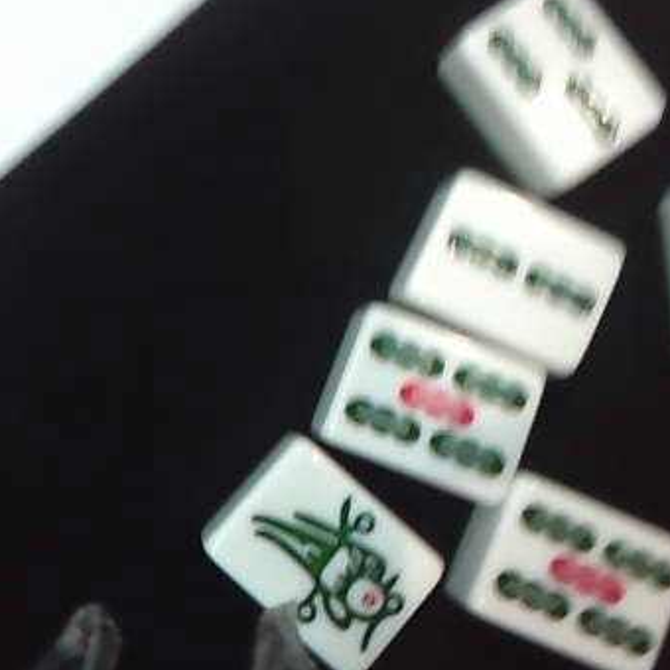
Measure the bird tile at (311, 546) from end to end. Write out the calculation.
Physical size ~ 4.6 cm
Edge pixels: (243, 486), (403, 627)
Apparent size = sqrt((403 - 243)**2 + (627 - 486)**2) = 213 px
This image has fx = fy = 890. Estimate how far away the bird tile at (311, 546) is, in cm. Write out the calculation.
Depth = focal length * physical size / apparent size = 890 * 4.6 / 213 = 19.2 cm
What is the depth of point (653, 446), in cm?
22.9
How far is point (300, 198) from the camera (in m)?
0.225
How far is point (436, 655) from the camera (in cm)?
21.7
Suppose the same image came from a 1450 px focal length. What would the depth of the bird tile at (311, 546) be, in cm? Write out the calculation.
Depth = focal length * physical size / apparent size = 1450 * 4.6 / 213 = 31.3 cm
